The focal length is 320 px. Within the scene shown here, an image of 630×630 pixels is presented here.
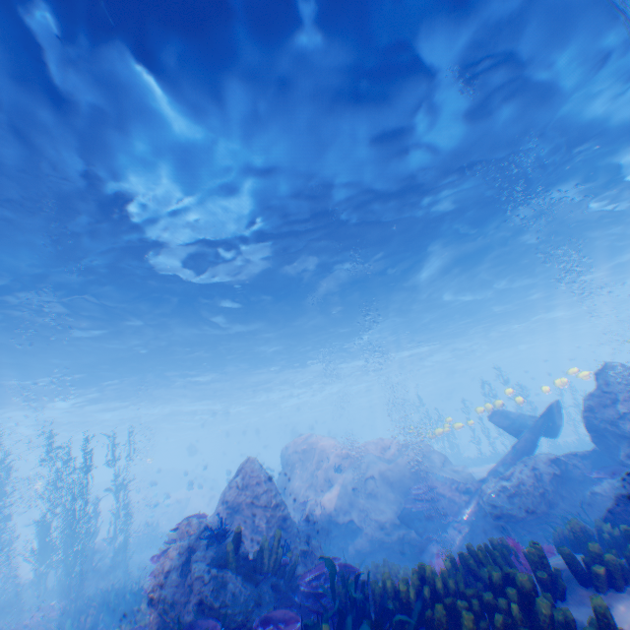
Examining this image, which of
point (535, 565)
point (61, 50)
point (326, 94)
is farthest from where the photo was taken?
point (326, 94)

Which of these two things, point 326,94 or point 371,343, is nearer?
point 326,94

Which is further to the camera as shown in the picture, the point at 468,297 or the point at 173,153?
the point at 468,297

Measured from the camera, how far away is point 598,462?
11.8 metres

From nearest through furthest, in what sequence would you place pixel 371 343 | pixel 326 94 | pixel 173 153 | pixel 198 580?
pixel 198 580
pixel 326 94
pixel 173 153
pixel 371 343

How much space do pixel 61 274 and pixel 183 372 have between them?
15.9m

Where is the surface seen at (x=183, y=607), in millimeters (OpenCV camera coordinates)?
(-2389, 5324, 5727)

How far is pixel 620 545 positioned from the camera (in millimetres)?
5727

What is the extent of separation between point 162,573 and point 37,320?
1404cm

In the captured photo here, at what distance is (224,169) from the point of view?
9.59m

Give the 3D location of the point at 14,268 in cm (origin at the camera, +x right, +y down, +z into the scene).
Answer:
(-1097, -171, 1149)

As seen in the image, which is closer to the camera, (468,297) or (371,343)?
(468,297)

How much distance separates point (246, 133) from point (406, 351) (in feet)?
108

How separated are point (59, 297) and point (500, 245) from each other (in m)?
22.2

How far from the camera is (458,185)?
1248 cm

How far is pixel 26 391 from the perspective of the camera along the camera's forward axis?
23.0 metres

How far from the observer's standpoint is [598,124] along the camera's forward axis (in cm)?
1109

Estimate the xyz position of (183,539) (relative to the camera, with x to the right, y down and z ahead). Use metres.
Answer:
(-2.93, 5.02, 7.03)

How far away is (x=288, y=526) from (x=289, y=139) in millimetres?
12983

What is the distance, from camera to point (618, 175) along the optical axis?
14141 mm

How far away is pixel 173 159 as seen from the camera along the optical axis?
8.95 meters

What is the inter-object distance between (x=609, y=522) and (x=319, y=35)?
40.4 feet

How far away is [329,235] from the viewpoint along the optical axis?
1369 centimetres
